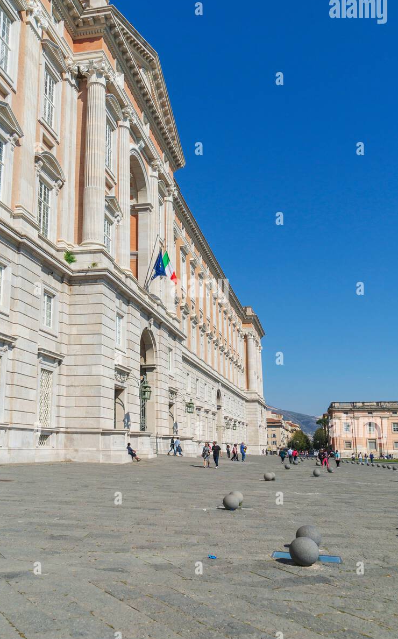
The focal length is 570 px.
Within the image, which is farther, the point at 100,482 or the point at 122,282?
the point at 122,282

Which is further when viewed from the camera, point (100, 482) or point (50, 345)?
point (50, 345)

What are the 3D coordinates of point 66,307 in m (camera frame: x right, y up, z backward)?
(-6.25, 0.55, -26.85)

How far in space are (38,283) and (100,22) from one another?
15426mm

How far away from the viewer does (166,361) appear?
39844mm

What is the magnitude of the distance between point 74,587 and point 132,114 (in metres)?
32.8

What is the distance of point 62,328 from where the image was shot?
2637cm

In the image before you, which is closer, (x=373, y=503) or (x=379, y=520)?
(x=379, y=520)

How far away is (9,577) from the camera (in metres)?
5.77

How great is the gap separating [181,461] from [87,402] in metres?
9.78

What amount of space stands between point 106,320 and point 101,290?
57.4 inches

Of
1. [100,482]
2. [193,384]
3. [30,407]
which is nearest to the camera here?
[100,482]

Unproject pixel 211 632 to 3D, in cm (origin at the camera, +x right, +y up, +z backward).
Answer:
(9, -245, -448)

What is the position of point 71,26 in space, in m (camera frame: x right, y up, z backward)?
(-6.71, 15.44, -29.91)

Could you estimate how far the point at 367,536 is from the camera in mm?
9195

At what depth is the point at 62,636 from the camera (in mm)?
4293

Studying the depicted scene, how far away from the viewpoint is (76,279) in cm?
2713

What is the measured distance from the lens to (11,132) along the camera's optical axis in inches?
887

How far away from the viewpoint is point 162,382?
37480 mm

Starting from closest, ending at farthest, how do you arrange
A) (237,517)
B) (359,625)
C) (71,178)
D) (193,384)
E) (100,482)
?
(359,625), (237,517), (100,482), (71,178), (193,384)

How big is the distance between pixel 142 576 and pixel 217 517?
4693 millimetres

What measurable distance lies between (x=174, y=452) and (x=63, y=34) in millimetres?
25937

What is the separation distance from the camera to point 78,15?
2948 centimetres
